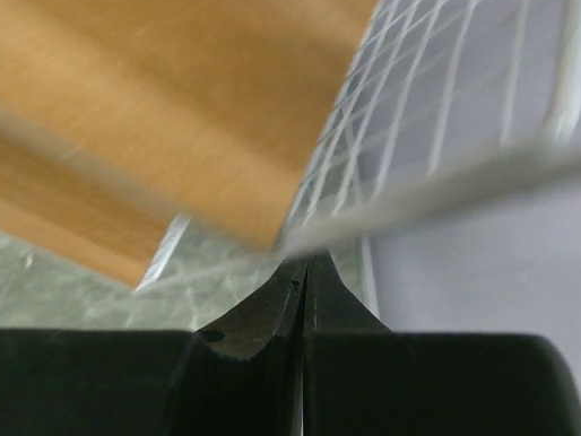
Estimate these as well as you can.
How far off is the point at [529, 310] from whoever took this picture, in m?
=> 0.311 m
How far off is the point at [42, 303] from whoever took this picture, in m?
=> 0.306 m
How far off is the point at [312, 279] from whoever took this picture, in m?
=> 0.108 m
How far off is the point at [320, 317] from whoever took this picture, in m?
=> 0.084 m
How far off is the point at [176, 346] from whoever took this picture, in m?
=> 0.034 m
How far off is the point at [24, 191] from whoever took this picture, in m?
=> 0.302 m
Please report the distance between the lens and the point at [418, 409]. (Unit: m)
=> 0.030 m
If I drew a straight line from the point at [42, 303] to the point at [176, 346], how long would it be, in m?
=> 0.316 m
